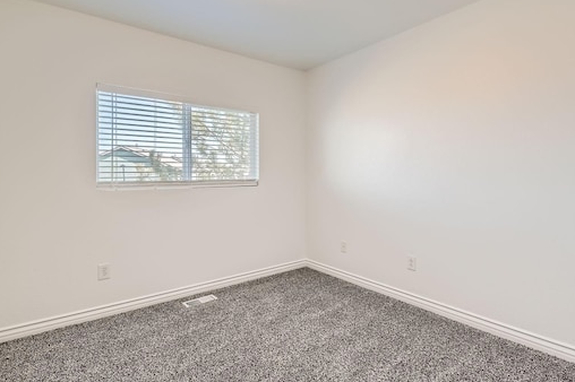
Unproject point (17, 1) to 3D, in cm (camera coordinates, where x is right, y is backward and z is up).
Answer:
(-183, -223, 130)

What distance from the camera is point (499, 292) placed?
219 cm

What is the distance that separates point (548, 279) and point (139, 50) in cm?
342

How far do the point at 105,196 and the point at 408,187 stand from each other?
2478 millimetres

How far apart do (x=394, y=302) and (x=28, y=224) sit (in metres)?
2.85

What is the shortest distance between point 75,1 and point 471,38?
9.33 ft

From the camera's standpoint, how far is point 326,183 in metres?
3.57

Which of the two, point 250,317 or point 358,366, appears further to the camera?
point 250,317

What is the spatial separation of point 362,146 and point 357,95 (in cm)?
52

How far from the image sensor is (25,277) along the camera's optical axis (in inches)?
93.5

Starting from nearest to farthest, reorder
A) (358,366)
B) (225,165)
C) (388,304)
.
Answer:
(358,366), (388,304), (225,165)

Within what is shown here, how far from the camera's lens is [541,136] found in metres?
1.93

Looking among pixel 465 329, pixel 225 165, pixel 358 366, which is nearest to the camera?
pixel 358 366

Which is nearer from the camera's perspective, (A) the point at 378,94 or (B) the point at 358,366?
(B) the point at 358,366

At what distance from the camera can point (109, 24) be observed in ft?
8.37

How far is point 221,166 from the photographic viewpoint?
324 cm

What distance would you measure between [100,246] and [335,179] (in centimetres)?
222

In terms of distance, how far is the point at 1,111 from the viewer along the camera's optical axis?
2.23 m

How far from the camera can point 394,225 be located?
2.89 m

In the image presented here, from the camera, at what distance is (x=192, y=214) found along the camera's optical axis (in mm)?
3066

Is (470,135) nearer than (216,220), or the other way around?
(470,135)

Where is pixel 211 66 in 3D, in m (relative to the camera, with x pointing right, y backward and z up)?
(-0.73, -3.09, 1.21)

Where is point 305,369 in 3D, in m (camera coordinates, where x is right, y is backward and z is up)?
(0.11, -1.91, -1.01)
